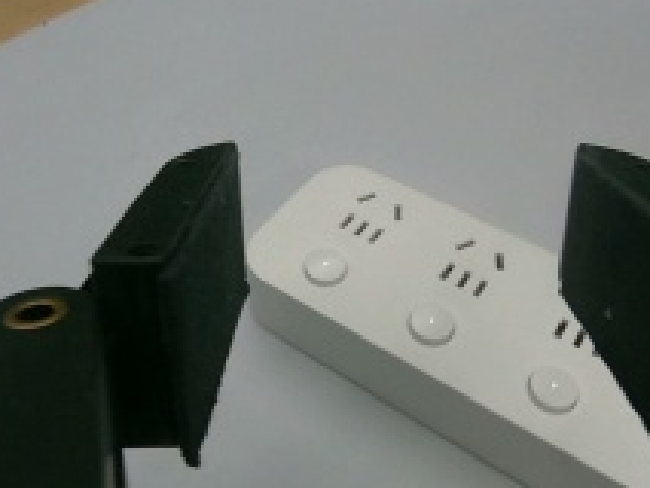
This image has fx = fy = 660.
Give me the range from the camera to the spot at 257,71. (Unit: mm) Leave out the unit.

360

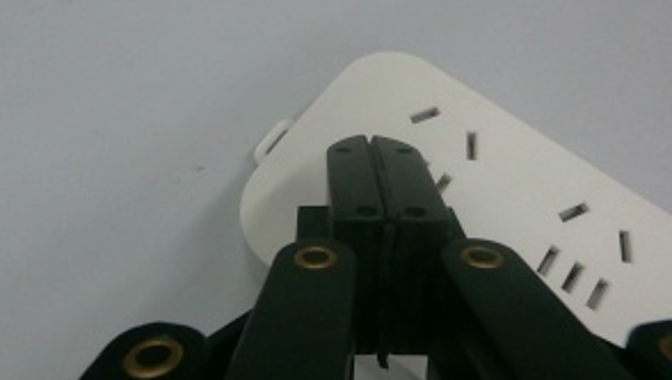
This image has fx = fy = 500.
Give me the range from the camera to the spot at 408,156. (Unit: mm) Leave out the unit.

97

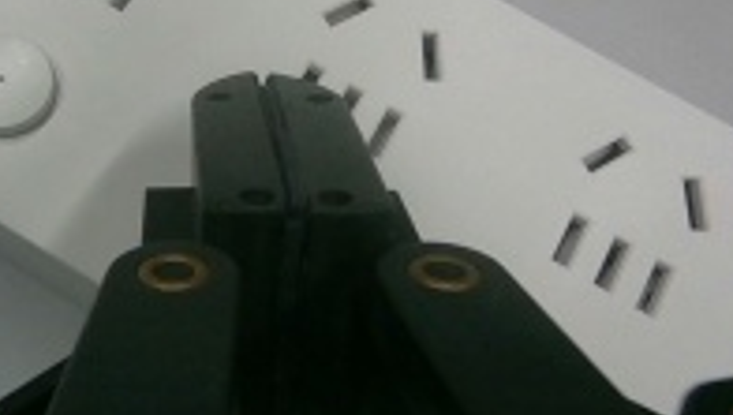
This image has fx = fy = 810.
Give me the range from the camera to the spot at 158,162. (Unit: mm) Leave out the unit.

107

